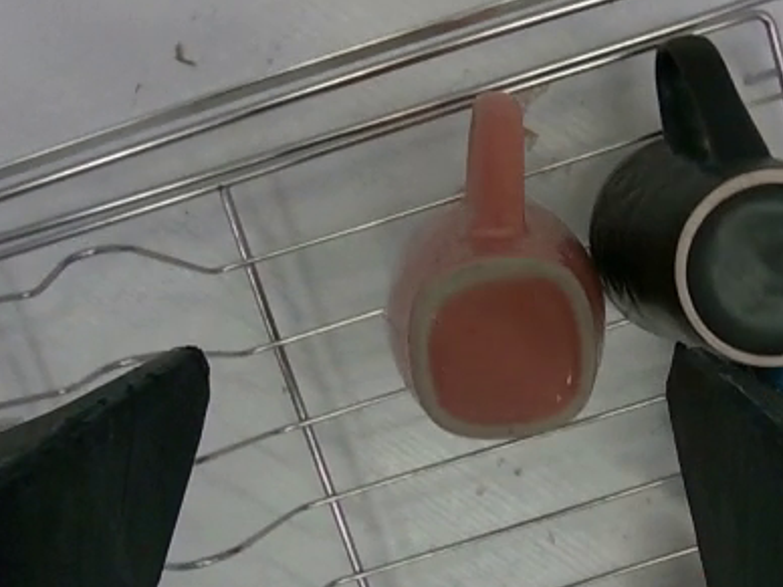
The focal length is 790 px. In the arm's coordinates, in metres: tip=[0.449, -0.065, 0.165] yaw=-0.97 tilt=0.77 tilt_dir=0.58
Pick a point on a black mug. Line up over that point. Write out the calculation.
Black mug: pixel (727, 249)
Spot straight below the gripper: (432, 371)
Offset right in the picture ~ 0.071 m
Offset up in the picture ~ 0.029 m
Picture right, in the arm's axes = (cos(yaw), sin(yaw)) = (cos(-0.97), sin(-0.97)) = (0.565, -0.825)
Picture up, in the arm's axes = (-sin(yaw), cos(yaw)) = (0.825, 0.565)
Move = offset right * picture right + offset up * picture up = 0.071 * (0.565, -0.825) + 0.029 * (0.825, 0.565) = (0.064, -0.042) m
Target = tip + move = (0.449, -0.065) + (0.064, -0.042) = (0.513, -0.107) m
Distance to move = sqrt(0.064**2 + (-0.042)**2) = 0.077 m
Lined up before moving (within 0.02 m)? 0.077 >= 0.02, so no
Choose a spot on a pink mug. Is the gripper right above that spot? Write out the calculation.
Pink mug: pixel (497, 295)
Spot straight below the gripper: (432, 371)
Offset right in the picture ~ 0.015 m
Offset up in the picture ~ 0.018 m
Picture right, in the arm's axes = (cos(yaw), sin(yaw)) = (cos(-0.97), sin(-0.97)) = (0.565, -0.825)
Picture up, in the arm's axes = (-sin(yaw), cos(yaw)) = (0.825, 0.565)
Move = offset right * picture right + offset up * picture up = 0.015 * (0.565, -0.825) + 0.018 * (0.825, 0.565) = (0.023, -0.002) m
Target = tip + move = (0.449, -0.065) + (0.023, -0.002) = (0.472, -0.067) m
Distance to move = sqrt(0.023**2 + (-0.002)**2) = 0.023 m
Lined up (within 0.02 m)? 0.023 >= 0.02, so no
